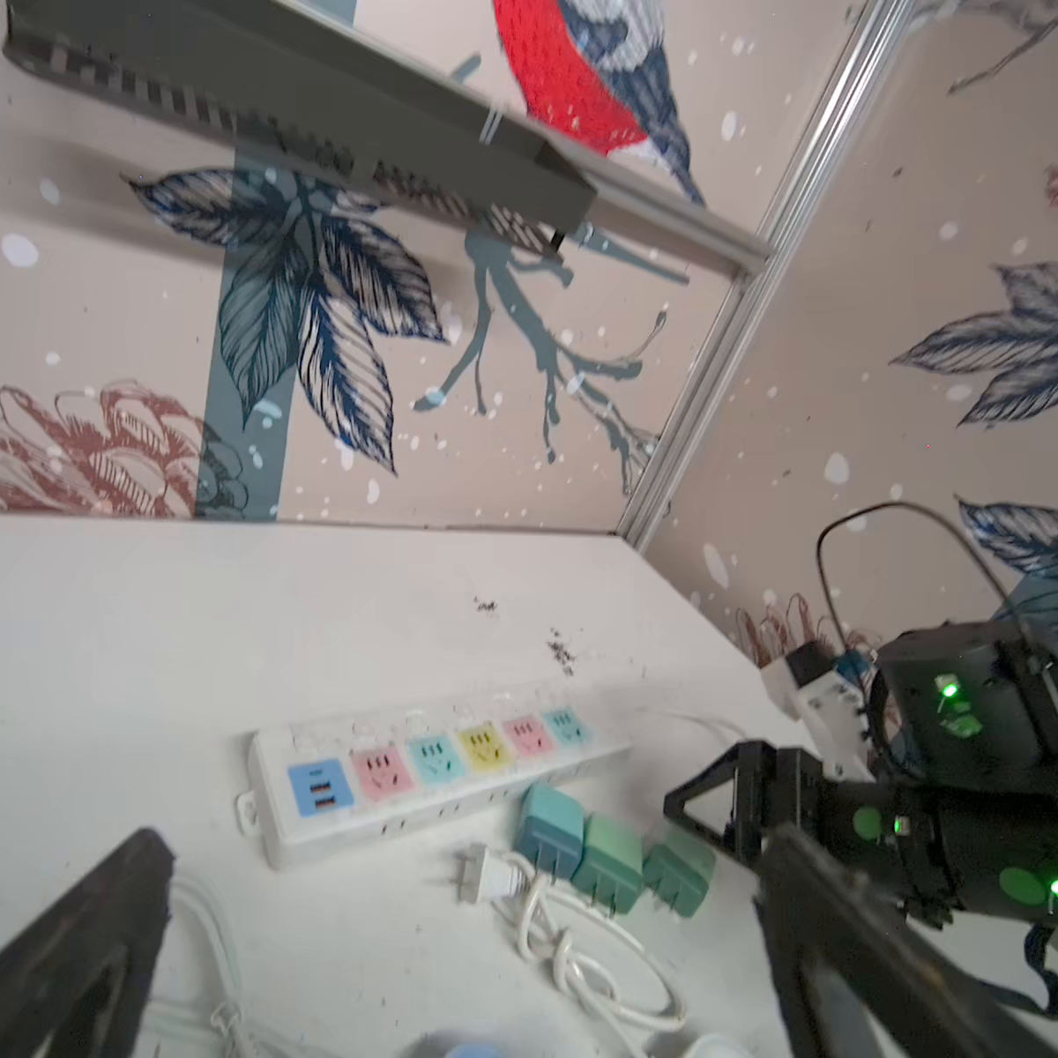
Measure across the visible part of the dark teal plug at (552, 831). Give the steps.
Actual size ≈ 4.5 cm
Opposite edges: (519, 825), (583, 838)
Size in pixels = √((583 − 519)² + (838 − 825)²) = 65 px
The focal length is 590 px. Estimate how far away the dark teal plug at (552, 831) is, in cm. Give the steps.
Depth = focal length × actual size / size in pixels = 590 × 4.5 / 65 = 40.8 cm
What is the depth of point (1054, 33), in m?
0.552
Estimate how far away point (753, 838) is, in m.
0.336
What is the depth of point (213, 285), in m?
0.552
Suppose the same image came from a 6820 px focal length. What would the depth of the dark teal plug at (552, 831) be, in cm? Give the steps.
Depth = focal length × actual size / size in pixels = 6820 × 4.5 / 65 = 472.2 cm
